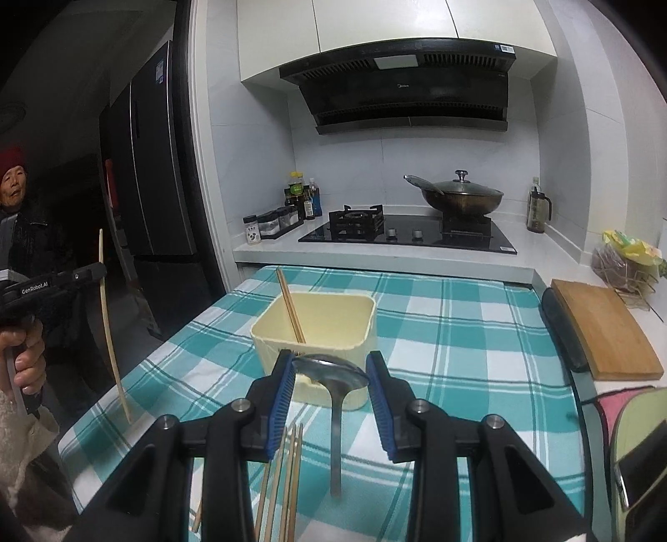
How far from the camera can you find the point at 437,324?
0.489m

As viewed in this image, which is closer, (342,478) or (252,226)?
(342,478)

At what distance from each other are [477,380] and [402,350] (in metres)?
0.149

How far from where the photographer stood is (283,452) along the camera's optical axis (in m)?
0.284

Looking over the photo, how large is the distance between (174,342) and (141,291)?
1.462 m

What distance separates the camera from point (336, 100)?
34.83 inches

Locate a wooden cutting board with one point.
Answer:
(600, 329)

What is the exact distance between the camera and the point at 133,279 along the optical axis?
1768 millimetres

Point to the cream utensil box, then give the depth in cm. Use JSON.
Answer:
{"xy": [315, 323], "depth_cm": 42.6}

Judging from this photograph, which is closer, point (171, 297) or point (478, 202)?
point (478, 202)

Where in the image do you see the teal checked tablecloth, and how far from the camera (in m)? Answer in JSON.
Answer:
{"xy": [459, 329], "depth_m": 0.461}

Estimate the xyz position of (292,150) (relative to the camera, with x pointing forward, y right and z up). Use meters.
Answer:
(1.213, -0.198, 0.735)

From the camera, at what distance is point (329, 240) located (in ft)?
2.853

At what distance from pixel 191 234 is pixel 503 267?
43.24 inches

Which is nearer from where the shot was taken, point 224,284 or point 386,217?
point 224,284

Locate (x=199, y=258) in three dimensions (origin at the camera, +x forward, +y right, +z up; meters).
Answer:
(0.960, -0.538, 0.125)

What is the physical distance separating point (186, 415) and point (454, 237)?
0.874 metres

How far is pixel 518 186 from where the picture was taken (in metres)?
0.870

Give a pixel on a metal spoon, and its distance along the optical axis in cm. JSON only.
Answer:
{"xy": [334, 377], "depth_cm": 12.3}

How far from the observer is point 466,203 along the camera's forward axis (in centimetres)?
70.2

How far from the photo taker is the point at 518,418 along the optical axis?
10.07 inches
